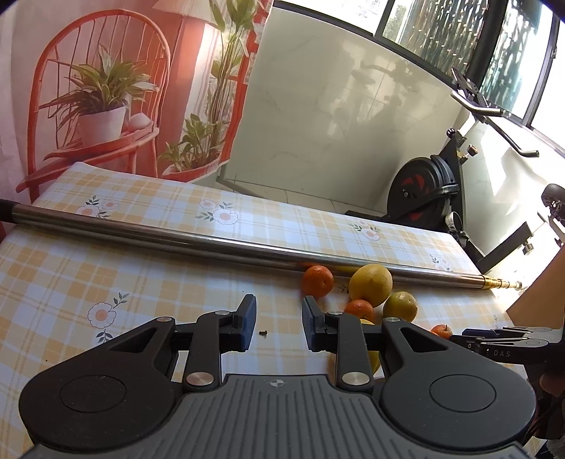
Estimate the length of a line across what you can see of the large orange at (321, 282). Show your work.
True size ≈ 3.9 cm
Edges: (302, 277), (333, 285)
Size in pixels = sqrt((333 - 302)^2 + (285 - 277)^2) = 32 px
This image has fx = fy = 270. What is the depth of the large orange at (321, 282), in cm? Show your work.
Depth = focal length * true size / size in pixels = 270 * 3.9 / 32 = 32.9 cm
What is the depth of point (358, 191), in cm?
158.7
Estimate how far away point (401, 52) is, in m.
1.063
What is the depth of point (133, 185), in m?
0.389
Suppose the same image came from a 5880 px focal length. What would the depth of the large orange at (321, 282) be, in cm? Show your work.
Depth = focal length * true size / size in pixels = 5880 * 3.9 / 32 = 716.6 cm
